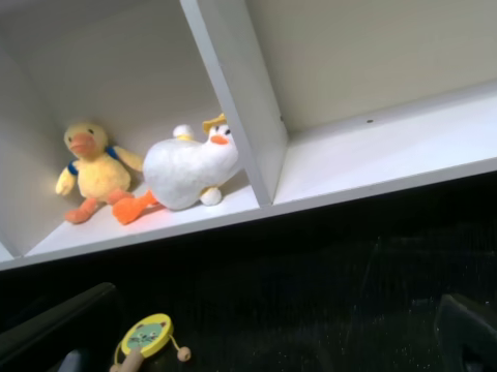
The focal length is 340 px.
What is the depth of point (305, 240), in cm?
39.9
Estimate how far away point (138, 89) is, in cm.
47.2
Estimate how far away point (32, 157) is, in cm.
44.8
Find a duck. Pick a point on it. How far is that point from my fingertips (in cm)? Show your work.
Where the fingertips would meet: at (286, 289), depth: about 9.8 cm
Duck: at (96, 168), depth: about 47.2 cm
Ahead = object depth - fingertip depth = 47.2 - 9.8 = 37.4 cm
Right of the fingertips: about -26.4 cm
Down from the fingertips: about -5.8 cm
Distance = sqrt(ahead^2 + right^2 + down^2) = sqrt(37.4^2 + (-26.4)^2 + (-5.8)^2) = 46.1 cm
